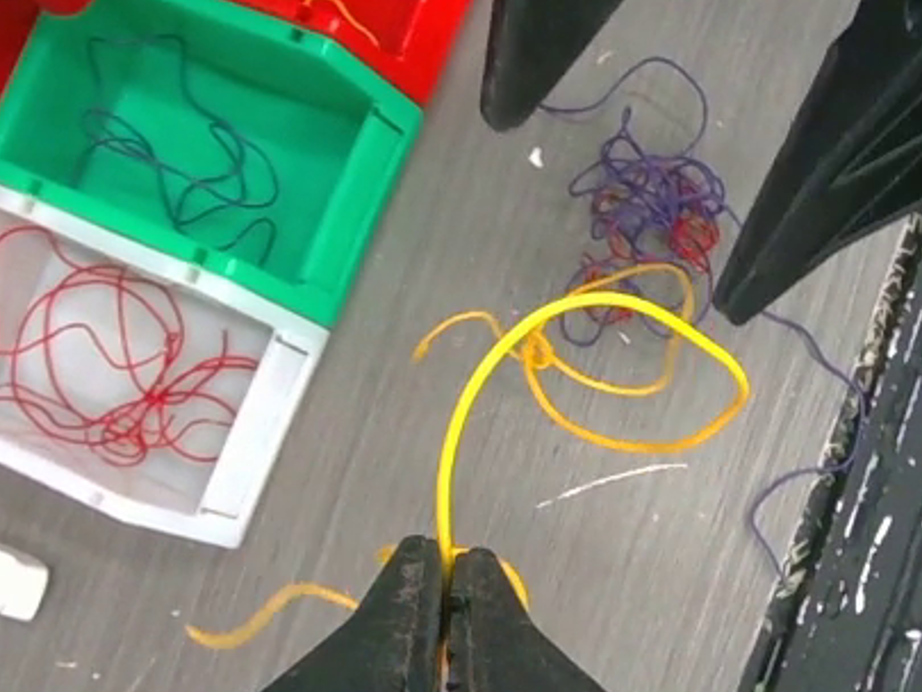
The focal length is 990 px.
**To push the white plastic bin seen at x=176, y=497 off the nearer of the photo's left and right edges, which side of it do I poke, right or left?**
right

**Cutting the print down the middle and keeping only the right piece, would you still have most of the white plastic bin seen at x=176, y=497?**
no

